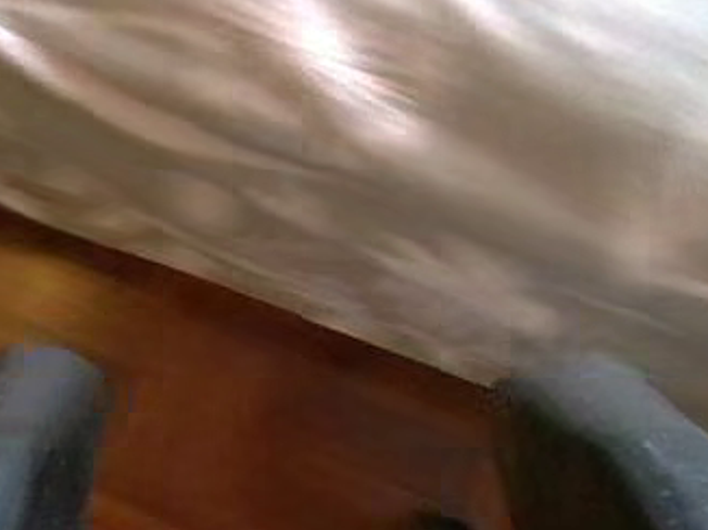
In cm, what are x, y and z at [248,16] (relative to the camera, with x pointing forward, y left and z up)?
(28.0, 3.4, 7.9)

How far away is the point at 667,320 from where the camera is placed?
35.7 cm

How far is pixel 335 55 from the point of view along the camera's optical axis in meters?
0.282

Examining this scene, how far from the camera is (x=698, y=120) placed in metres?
0.280

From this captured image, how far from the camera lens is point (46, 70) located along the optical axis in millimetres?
307

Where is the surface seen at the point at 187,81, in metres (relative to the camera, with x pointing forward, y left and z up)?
(0.295, 0.057, 0.062)

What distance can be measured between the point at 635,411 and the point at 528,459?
0.016m

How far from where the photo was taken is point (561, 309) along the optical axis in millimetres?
373

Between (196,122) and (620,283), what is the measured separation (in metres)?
0.169

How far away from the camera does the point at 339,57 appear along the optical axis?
0.927ft

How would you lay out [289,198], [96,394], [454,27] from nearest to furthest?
1. [96,394]
2. [454,27]
3. [289,198]

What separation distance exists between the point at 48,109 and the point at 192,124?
6.5 cm

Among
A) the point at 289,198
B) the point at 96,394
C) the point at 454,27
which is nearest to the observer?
the point at 96,394

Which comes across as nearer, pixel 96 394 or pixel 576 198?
pixel 96 394

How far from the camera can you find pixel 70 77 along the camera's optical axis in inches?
12.09

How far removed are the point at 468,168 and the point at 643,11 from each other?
0.221ft

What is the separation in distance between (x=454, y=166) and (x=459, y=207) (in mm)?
24

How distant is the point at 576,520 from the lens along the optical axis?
8.4 centimetres

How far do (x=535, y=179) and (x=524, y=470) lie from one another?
21.0 centimetres

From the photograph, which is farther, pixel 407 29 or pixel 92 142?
pixel 92 142

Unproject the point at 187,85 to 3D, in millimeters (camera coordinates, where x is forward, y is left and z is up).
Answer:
(296, 57, 61)

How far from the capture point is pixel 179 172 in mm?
352

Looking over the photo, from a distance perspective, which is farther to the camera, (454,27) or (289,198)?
(289,198)
